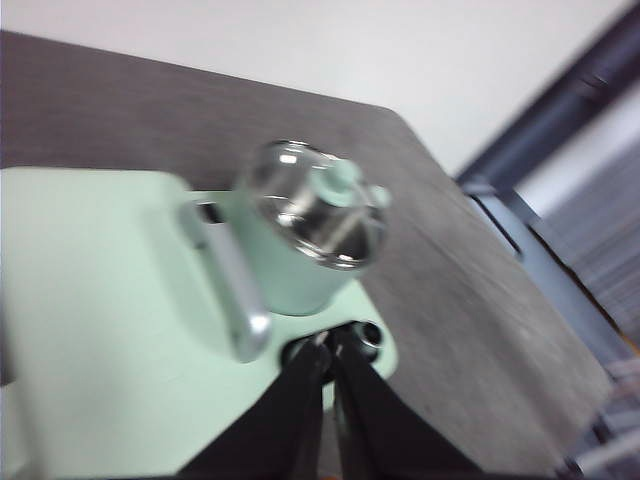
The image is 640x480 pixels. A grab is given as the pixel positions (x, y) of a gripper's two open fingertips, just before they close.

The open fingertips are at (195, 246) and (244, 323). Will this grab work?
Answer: No

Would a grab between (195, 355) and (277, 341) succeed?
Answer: No

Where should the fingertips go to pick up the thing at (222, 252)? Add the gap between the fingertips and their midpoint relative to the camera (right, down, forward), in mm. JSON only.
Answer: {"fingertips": [[174, 283], [261, 287]], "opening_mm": 74, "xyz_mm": [-86, 37, 367]}

